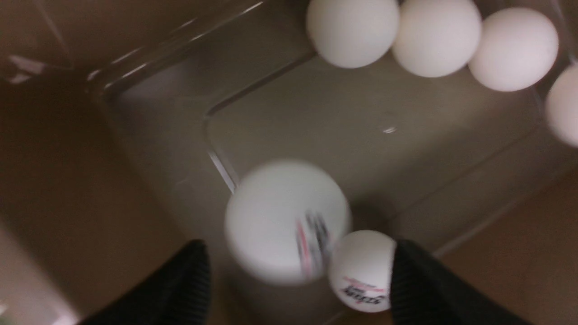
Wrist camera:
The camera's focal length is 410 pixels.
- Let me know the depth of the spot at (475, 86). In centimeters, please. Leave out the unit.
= 22.7
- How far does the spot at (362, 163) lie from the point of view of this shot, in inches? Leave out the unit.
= 8.5
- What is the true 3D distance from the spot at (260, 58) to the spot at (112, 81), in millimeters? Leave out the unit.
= 68
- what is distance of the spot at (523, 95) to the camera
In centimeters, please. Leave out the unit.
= 23.5
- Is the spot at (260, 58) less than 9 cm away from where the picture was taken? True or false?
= False.
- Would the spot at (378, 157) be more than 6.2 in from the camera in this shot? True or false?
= True.
